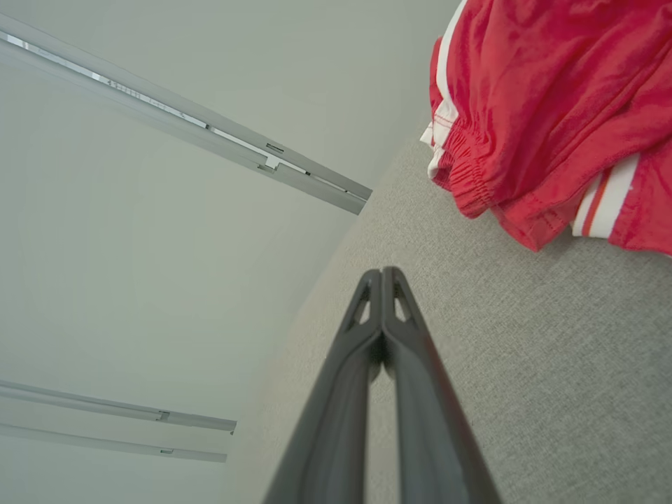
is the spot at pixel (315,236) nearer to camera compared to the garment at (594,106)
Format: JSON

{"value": false}

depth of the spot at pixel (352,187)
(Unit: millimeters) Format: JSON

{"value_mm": 807}

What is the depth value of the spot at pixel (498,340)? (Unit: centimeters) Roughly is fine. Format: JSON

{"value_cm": 19}

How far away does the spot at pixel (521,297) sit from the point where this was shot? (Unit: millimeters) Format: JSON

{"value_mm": 185}

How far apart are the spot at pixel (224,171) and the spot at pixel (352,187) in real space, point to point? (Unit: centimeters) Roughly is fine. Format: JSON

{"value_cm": 28}

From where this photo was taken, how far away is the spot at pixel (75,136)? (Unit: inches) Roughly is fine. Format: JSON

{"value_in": 28}

